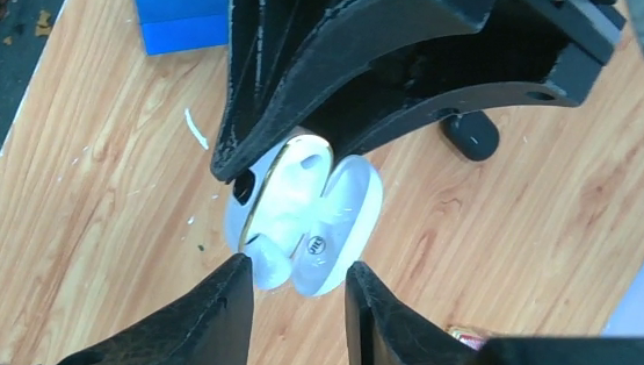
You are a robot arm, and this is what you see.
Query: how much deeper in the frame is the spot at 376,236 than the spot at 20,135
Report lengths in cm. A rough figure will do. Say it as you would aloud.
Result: Fourteen centimetres.
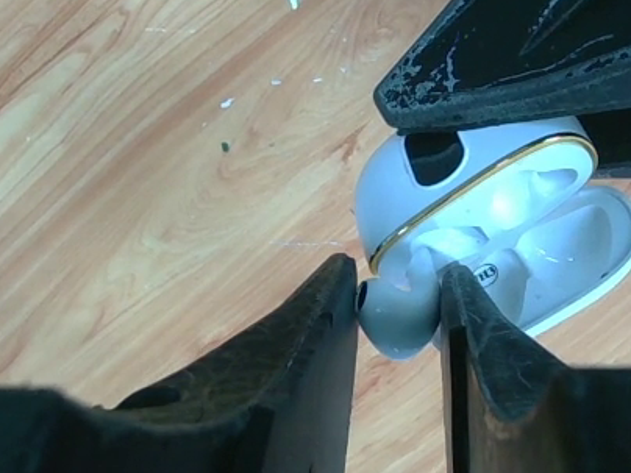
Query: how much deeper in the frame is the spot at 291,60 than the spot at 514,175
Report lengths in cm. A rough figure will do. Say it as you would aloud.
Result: Twenty-one centimetres.
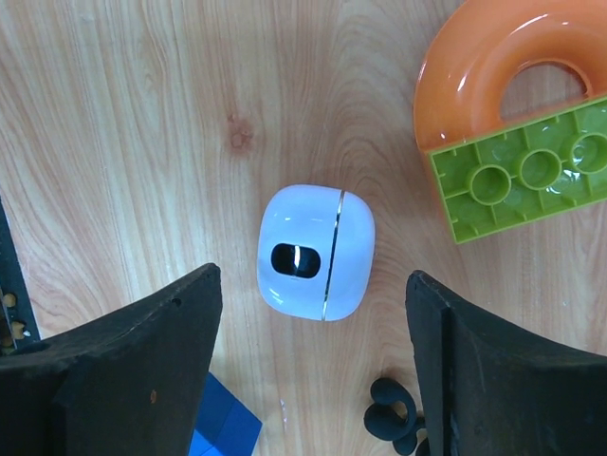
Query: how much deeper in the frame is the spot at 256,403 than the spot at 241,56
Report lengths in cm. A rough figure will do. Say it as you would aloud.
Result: Four centimetres.
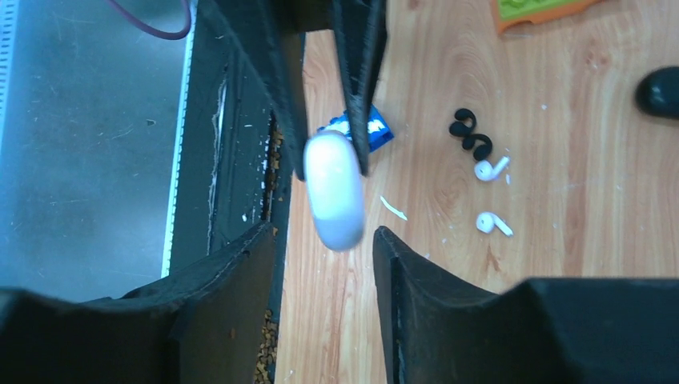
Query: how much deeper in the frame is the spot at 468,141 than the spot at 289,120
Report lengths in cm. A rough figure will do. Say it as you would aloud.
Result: Sixteen centimetres.
